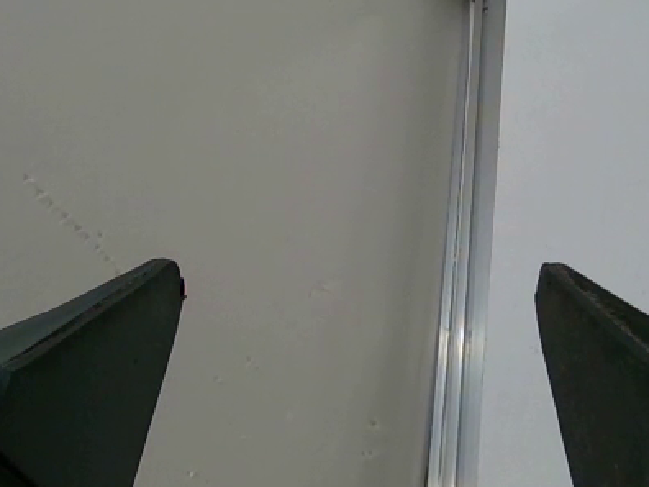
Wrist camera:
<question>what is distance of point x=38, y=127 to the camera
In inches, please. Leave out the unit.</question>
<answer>14.7</answer>
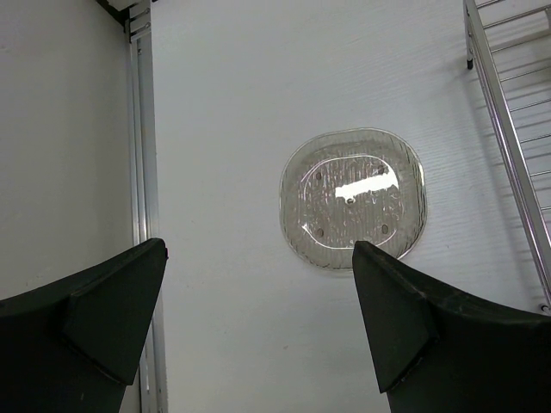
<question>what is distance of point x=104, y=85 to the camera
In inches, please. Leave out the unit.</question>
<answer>20.7</answer>
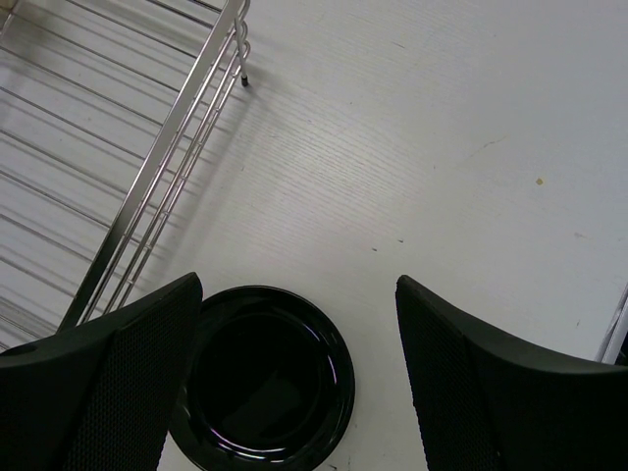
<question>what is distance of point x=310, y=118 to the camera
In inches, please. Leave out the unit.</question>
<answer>12.7</answer>
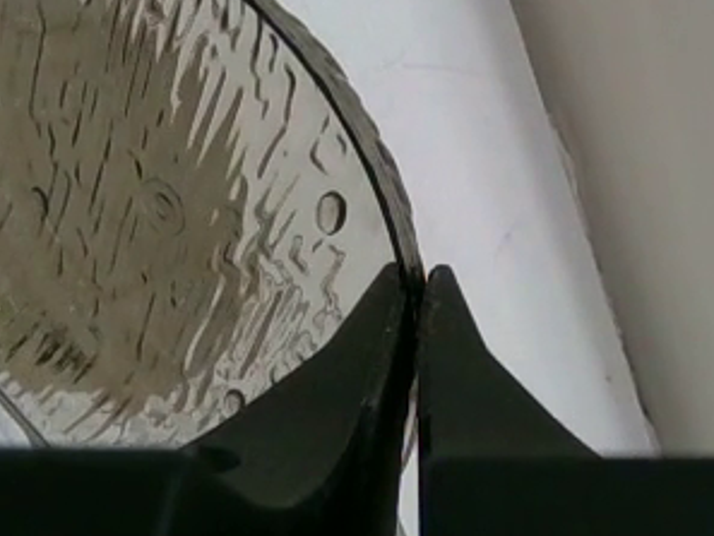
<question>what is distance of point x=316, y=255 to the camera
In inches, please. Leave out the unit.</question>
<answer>6.4</answer>
